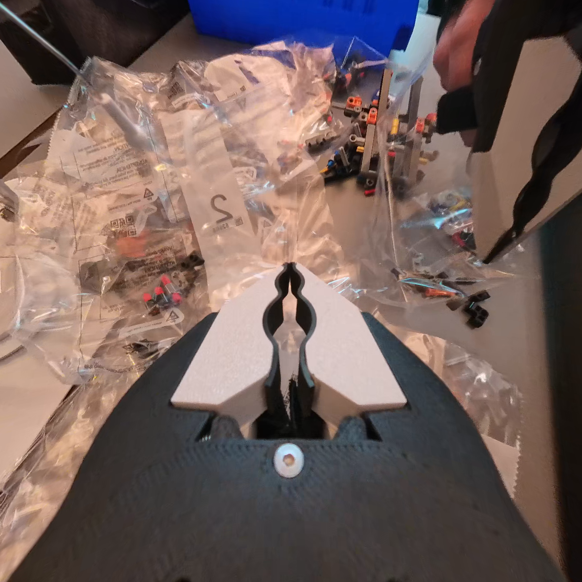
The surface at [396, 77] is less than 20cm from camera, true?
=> no
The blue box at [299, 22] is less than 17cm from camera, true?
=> no
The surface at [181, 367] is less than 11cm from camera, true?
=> yes
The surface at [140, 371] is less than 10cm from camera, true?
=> no
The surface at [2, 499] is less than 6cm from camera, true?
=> no
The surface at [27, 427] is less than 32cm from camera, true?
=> yes
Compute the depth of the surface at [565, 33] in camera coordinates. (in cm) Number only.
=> 11
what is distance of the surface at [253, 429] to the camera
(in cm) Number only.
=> 15
